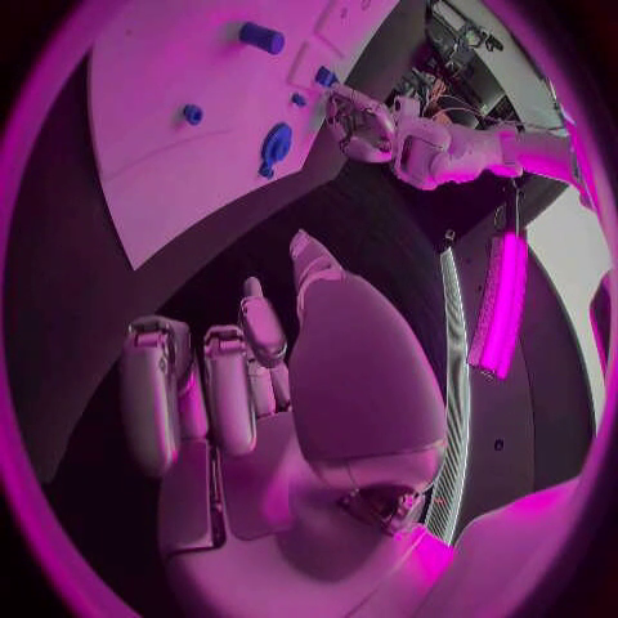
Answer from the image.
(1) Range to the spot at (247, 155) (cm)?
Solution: roughly 20.7 centimeters
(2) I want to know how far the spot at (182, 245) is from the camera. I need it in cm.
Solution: roughly 22.2 centimeters
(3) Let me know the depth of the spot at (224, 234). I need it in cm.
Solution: roughly 31.9 centimeters
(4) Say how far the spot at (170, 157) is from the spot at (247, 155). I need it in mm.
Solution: roughly 124 millimeters
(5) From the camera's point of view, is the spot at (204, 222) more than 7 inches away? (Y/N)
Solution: Y
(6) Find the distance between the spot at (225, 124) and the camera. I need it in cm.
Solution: roughly 13.7 centimeters
